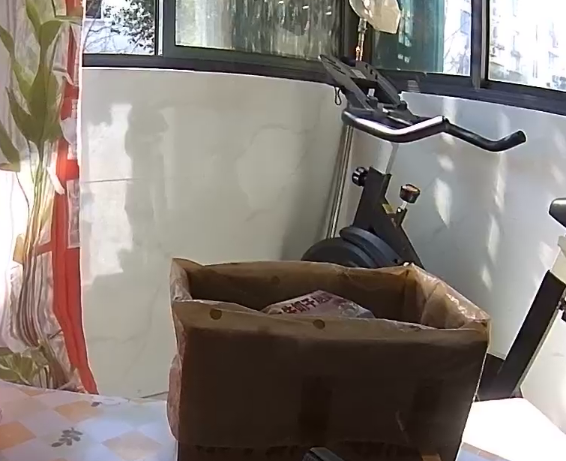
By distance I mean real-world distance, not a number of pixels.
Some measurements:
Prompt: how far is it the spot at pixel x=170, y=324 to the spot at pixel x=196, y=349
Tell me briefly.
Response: I'd say 4.0 feet.

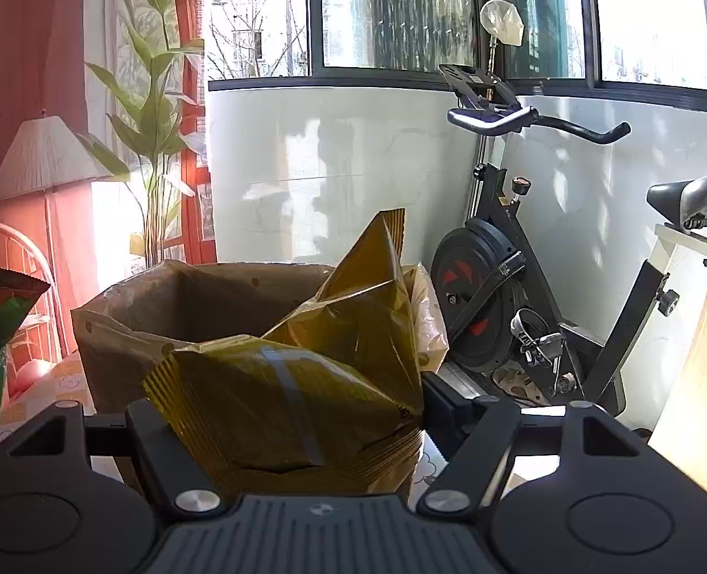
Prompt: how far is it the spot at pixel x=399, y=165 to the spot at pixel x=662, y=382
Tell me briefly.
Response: I'd say 3.7 feet.

